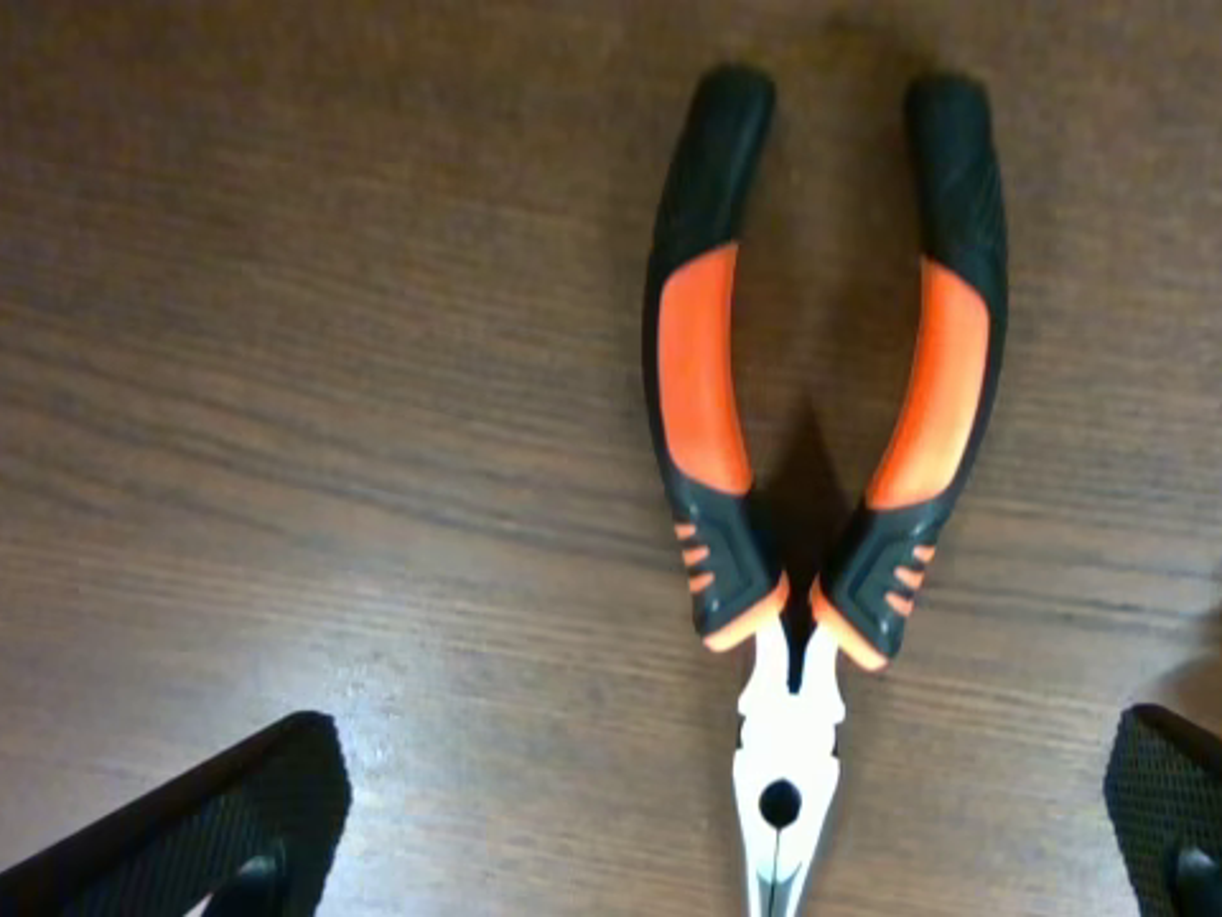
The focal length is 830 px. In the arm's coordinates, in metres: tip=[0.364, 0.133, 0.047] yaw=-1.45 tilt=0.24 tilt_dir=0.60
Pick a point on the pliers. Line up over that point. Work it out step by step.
Pliers: at (744, 597)
Where the gripper would land: (754, 611)
Gap right in the picture ≈ -0.002 m
Gap up in the picture ≈ 0.002 m
Picture right, in the arm's axes = (cos(yaw), sin(yaw)) = (cos(-1.45), sin(-1.45)) = (0.121, -0.993)
Picture up, in the arm's axes = (-sin(yaw), cos(yaw)) = (0.993, 0.121)
Move = gap right × picture right + gap up × picture up = -0.002 × (0.121, -0.993) + 0.002 × (0.993, 0.121) = (0.002, 0.002) m
Goal = tip + move = (0.364, 0.133) + (0.002, 0.002) = (0.366, 0.135) m
Distance to move = √(0.002² + 0.002²) = 0.003 m
Lined up already (within 0.02 m)? 0.003 < 0.02, so yes
